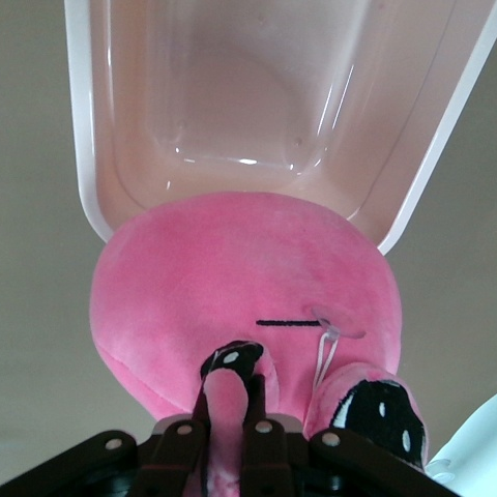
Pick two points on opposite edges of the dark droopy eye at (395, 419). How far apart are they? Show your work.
True size ~ 3.2 cm
Edge pixels: (347, 395), (426, 434)
Apparent size = sqrt((426 - 347)**2 + (434 - 395)**2) = 88 px
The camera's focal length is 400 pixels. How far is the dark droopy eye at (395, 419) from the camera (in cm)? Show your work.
Depth = focal length * true size / apparent size = 400 * 3.2 / 88 = 14.5 cm
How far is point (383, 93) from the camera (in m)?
0.345
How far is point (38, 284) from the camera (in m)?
0.480
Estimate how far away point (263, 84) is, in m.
0.367
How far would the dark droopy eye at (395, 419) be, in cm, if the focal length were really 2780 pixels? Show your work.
Depth = focal length * true size / apparent size = 2780 * 3.2 / 88 = 101.1 cm
